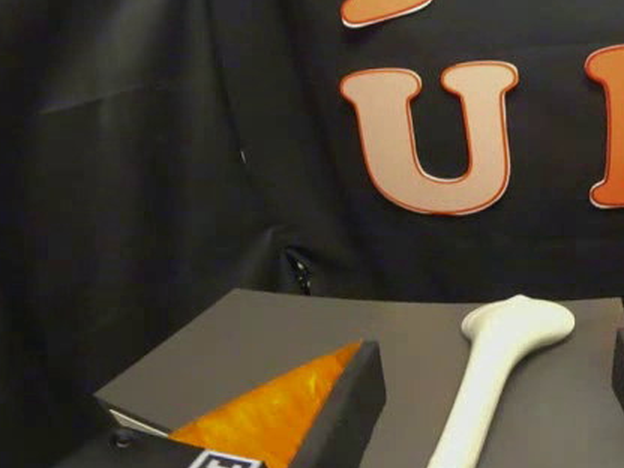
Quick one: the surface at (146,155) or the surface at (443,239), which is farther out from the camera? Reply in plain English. I'd go with the surface at (443,239).
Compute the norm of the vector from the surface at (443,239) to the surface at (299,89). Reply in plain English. I get 47.1 cm.
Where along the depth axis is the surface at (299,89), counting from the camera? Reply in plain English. 97.2 cm from the camera.
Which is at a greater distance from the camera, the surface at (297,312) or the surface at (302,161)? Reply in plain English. The more distant is the surface at (302,161).
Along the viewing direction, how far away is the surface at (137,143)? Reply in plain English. About 83.6 cm.
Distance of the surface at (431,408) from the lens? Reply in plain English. Roughly 41.3 cm.
